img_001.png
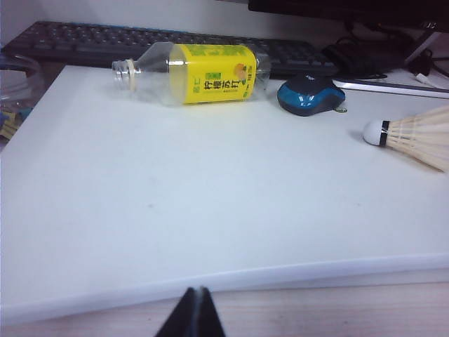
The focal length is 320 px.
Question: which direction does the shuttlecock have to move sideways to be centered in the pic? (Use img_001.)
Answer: left

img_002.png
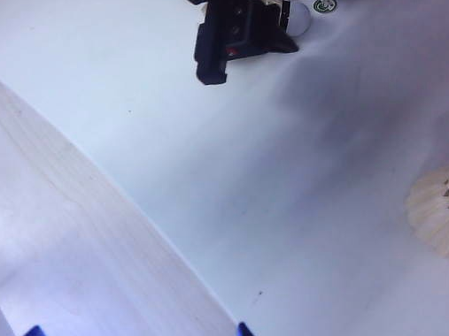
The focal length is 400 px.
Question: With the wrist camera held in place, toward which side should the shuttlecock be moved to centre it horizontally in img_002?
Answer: left

